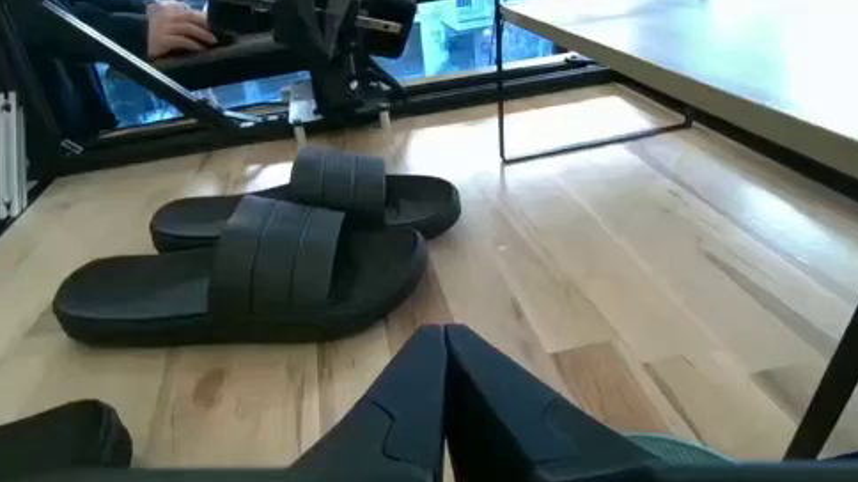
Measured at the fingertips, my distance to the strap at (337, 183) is 0.33 metres.
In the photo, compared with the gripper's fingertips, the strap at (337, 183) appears higher.
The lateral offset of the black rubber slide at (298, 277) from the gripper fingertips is 0.07 metres to the left.
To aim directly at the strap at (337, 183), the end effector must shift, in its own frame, down.
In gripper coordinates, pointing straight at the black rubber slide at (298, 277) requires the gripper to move down.
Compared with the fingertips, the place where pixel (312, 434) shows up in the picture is lower.
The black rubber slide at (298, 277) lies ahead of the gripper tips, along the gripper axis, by 0.23 metres.
